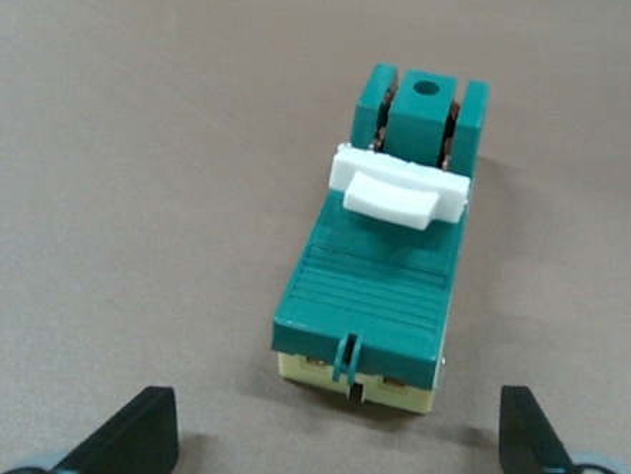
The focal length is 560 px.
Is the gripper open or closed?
The gripper is open.
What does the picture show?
A green knife switch with a white handle and a cream base sits on a brownish-grey surface, with two black gripper fingers at the bottom edge.
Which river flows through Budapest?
The Danube
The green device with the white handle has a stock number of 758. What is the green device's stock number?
Its stock number is 758.
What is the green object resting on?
A plain brownish-grey surface
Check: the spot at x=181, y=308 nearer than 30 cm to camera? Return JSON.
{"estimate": true}
